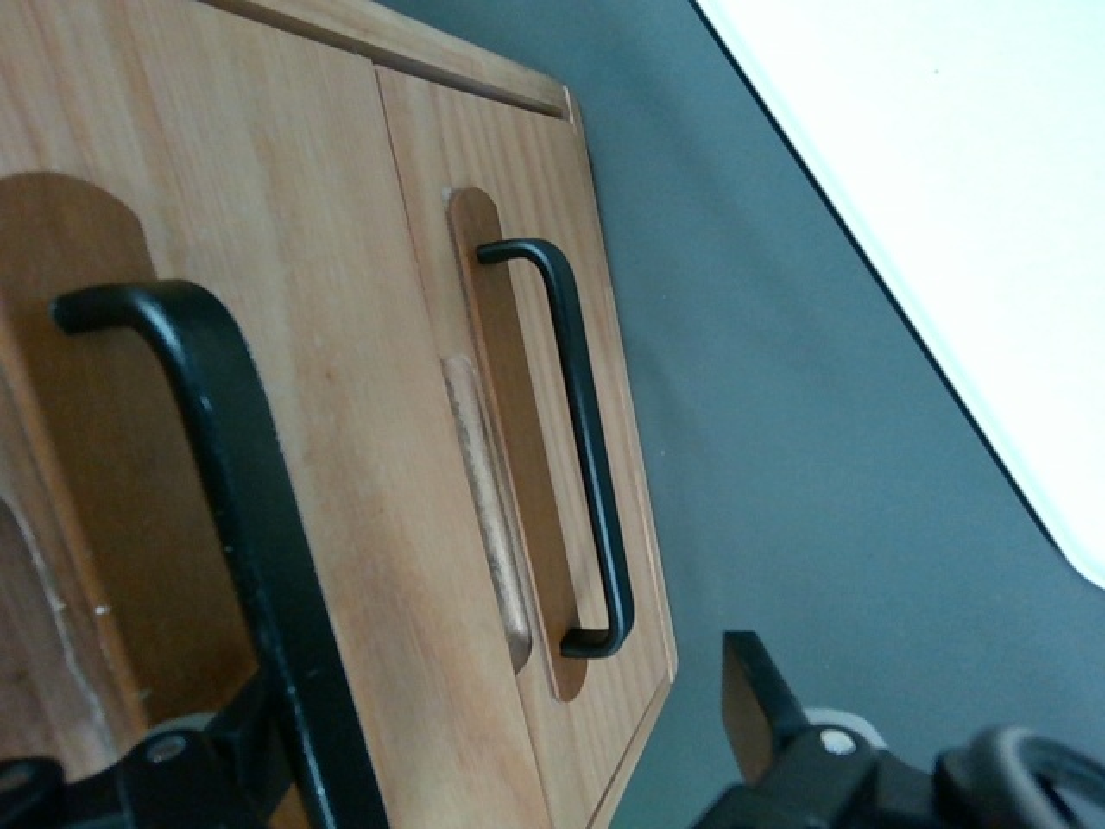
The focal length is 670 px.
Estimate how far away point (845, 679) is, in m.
0.37
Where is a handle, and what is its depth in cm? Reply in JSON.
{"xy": [194, 335], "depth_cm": 11.0}
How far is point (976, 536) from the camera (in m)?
0.32
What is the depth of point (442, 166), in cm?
23.7
